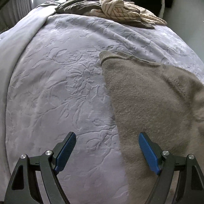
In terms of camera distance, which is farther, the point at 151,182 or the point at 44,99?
the point at 44,99

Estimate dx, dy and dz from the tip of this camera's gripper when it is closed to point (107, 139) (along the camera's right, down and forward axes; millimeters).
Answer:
(2, 17, 13)

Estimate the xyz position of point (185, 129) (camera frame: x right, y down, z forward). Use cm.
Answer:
(16.5, 5.3, 13.1)

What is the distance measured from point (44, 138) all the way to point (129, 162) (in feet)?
0.469

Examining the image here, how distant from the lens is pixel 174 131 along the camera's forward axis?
13.3 centimetres

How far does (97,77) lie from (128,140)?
0.416 ft

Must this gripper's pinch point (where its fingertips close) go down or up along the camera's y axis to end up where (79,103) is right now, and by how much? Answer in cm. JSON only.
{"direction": "up", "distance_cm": 3.8}

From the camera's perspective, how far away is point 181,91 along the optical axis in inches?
6.10

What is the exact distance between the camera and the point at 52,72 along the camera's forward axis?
0.186 m

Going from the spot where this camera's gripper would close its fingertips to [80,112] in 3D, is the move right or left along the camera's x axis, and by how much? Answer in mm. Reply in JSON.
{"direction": "left", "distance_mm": 42}

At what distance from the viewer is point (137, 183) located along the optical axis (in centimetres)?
10.7

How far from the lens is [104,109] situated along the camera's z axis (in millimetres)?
161

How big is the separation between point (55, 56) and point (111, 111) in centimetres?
19.1

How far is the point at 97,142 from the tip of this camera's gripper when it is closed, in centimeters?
2.7

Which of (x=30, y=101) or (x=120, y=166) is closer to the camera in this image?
(x=120, y=166)

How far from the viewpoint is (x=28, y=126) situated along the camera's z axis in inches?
5.38

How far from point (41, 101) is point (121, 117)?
5.95 inches

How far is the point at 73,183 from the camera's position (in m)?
0.107

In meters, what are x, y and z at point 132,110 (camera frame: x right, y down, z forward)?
(0.049, 0.014, 0.151)

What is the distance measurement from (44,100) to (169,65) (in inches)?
12.13

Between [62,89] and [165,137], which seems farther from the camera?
[62,89]

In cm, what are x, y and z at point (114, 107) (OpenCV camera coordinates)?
(2.0, 0.9, 16.0)

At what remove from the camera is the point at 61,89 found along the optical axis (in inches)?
6.71

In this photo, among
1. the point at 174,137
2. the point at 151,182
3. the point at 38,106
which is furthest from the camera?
the point at 38,106

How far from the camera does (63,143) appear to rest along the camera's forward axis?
3.42 inches

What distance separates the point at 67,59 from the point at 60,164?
0.686ft

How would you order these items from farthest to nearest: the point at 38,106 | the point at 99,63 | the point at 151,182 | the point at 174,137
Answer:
1. the point at 99,63
2. the point at 38,106
3. the point at 174,137
4. the point at 151,182
